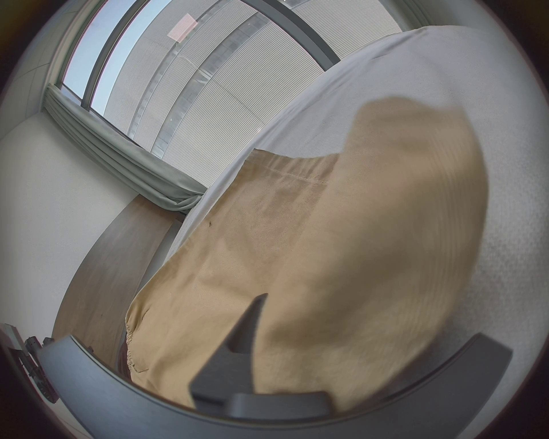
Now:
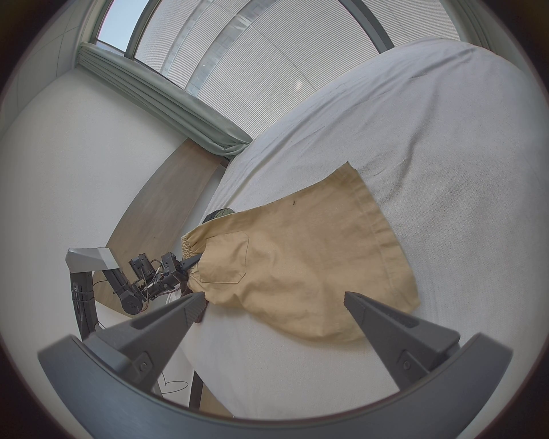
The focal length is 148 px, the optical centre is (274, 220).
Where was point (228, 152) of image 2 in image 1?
[181, 206]
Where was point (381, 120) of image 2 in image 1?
[351, 102]
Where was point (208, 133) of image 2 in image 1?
[158, 187]
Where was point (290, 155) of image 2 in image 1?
hidden
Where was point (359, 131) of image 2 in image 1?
[316, 132]
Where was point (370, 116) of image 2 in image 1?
[329, 108]
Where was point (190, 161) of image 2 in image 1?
[140, 220]
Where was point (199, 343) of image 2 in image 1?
out of view
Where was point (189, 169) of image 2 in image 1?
[138, 229]
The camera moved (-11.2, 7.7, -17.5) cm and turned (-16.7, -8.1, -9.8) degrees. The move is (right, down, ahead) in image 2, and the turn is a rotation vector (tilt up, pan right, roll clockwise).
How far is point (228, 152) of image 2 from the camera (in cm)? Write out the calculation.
Same point in image 1: (181, 206)
Lens distortion: too large to triangulate
Depth ≈ 123.7 cm
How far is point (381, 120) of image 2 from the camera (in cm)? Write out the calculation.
Same point in image 1: (351, 102)
Lens distortion: too large to triangulate
Depth ≈ 25.0 cm
